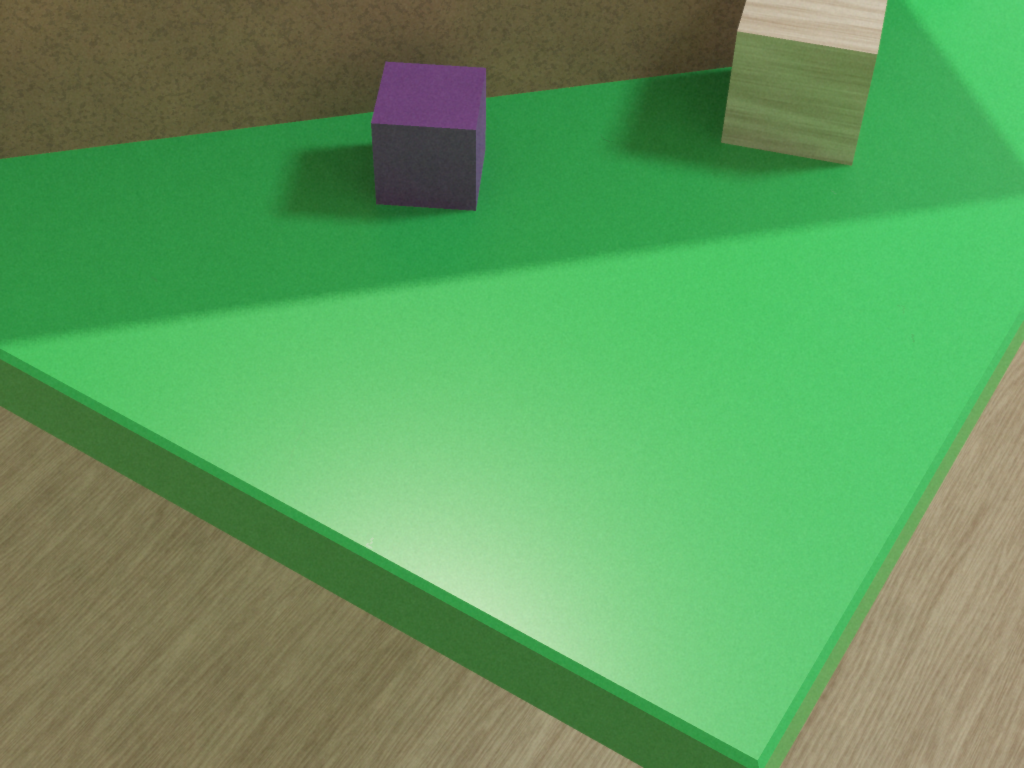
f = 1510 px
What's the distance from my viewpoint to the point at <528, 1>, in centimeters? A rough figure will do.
52 centimetres
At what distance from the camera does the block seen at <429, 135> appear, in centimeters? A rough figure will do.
48 centimetres
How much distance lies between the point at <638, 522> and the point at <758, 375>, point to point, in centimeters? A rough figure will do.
7 centimetres
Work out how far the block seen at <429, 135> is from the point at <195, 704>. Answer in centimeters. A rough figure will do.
77 centimetres
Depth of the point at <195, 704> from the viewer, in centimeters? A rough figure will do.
114 centimetres
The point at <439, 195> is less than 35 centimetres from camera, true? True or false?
false
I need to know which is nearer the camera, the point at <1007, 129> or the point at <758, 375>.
the point at <758, 375>
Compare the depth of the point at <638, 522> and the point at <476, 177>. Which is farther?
the point at <476, 177>
